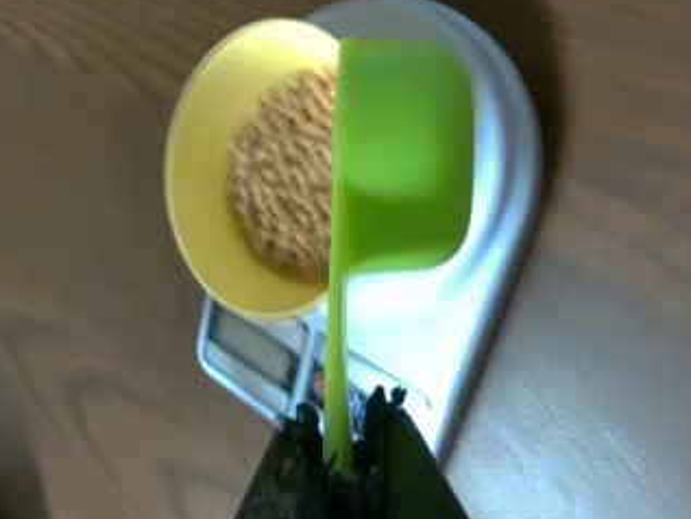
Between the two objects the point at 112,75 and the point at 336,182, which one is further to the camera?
the point at 112,75

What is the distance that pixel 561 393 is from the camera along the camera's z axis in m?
0.30

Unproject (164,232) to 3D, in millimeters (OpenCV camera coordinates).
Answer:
(-113, -17, 438)

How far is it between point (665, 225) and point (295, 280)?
0.15m

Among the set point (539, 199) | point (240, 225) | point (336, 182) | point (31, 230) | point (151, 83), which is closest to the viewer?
point (336, 182)

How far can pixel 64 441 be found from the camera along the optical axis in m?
0.51

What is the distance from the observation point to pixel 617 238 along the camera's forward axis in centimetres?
28.3

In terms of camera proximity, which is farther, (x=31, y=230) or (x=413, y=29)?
(x=31, y=230)

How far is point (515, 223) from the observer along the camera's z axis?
286 millimetres

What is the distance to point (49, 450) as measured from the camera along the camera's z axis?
520mm

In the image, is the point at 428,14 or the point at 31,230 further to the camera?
the point at 31,230

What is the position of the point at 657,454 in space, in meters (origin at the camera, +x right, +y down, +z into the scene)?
(0.120, 0.075, 0.280)

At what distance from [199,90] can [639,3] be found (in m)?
0.18

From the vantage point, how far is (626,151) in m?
0.28

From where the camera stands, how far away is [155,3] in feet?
1.43

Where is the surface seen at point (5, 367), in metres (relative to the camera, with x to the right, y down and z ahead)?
(-0.267, 0.084, 0.551)

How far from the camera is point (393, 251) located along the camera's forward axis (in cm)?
11.7

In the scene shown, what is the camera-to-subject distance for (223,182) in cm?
32.8

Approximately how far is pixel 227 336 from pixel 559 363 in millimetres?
175

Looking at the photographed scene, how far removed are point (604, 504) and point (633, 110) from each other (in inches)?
6.21

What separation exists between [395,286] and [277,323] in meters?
0.08

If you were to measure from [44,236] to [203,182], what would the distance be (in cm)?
24.7

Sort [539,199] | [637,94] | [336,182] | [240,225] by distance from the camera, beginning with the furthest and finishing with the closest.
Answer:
[240,225] > [539,199] > [637,94] > [336,182]
